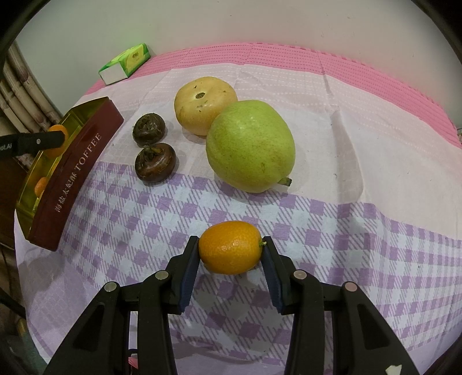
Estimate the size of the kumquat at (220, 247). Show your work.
True size ≈ 4.0 cm
Endpoints: (198, 247), (262, 247)
Apparent size = 262 - 198 = 64 px
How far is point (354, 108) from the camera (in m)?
0.180
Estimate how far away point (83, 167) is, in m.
0.178
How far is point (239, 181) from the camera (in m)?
0.116
